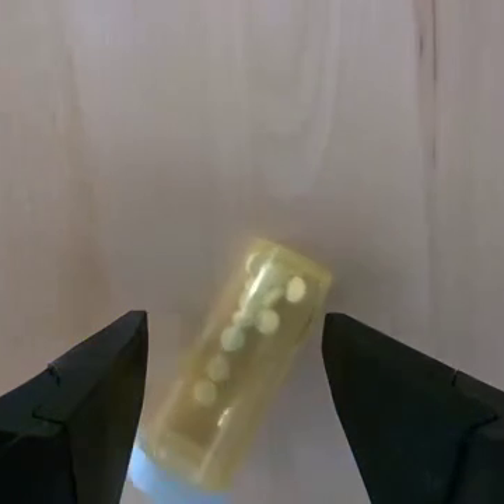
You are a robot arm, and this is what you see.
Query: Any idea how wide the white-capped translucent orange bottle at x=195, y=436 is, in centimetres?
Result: Just about 2.3 centimetres.
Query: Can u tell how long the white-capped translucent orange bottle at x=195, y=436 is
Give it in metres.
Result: My estimate is 0.063 metres.
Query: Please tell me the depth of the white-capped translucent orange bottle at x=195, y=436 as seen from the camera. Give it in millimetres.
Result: About 112 millimetres.
